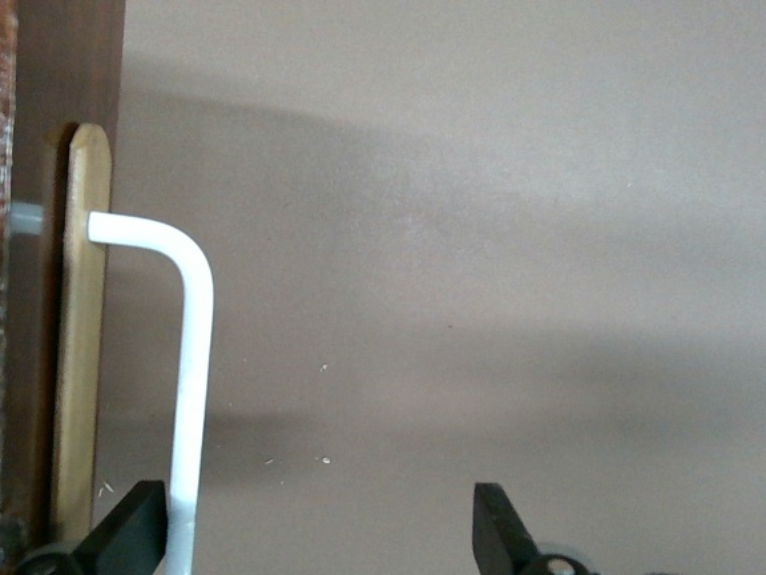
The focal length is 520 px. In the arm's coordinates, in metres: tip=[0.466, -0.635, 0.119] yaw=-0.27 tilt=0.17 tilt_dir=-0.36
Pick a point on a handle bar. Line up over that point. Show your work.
Handle bar: pixel (192, 399)
Going straight down, the gripper lands at: (297, 412)
Offset right in the picture: about -0.035 m
Offset up in the picture: about 0.046 m
Picture right, in the arm's axes = (cos(yaw), sin(yaw)) = (cos(-0.27), sin(-0.27)) = (0.964, -0.267)
Picture up, in the arm's axes = (-sin(yaw), cos(yaw)) = (0.267, 0.964)
Move = offset right * picture right + offset up * picture up = -0.035 * (0.964, -0.267) + 0.046 * (0.267, 0.964) = (-0.021, 0.054) m
Target = tip + move = (0.466, -0.635) + (-0.021, 0.054) = (0.445, -0.581) m
Distance to move = sqrt((-0.021)^2 + 0.054^2) = 0.058 m
Lined up already (within 0.02 m)? 0.058 >= 0.02, so no
